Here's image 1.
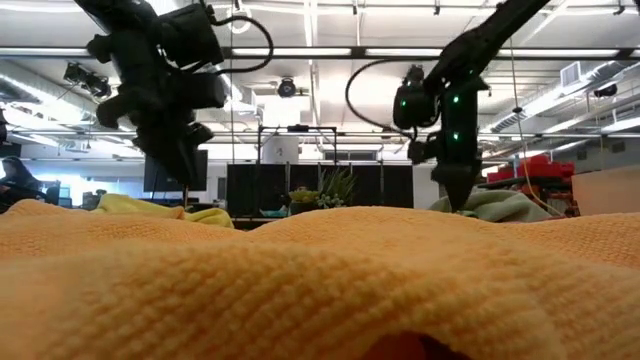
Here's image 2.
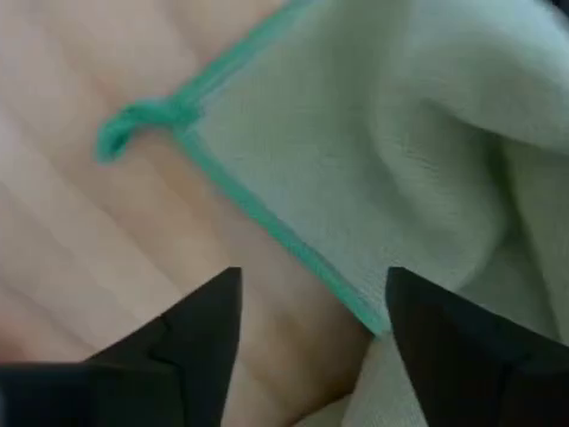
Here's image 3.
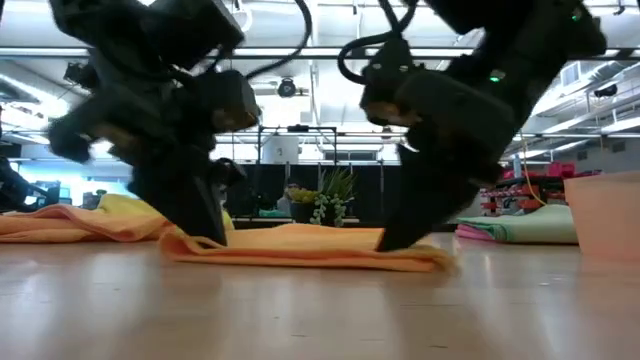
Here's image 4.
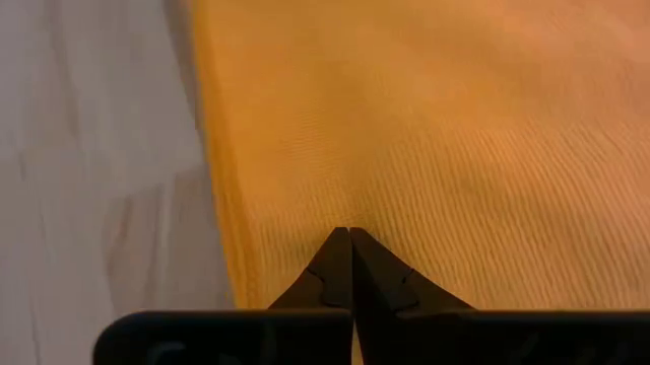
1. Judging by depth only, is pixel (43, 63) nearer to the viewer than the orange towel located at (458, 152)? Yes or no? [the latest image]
no
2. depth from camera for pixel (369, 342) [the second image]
183 mm from the camera.
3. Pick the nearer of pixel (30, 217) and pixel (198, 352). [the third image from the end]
Pixel (198, 352) is closer to the camera.
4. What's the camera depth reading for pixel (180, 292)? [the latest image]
111 mm.
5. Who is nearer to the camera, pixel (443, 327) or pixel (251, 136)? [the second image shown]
Pixel (443, 327), by the look of it.
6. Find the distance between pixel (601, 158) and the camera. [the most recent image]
That's 110 mm.
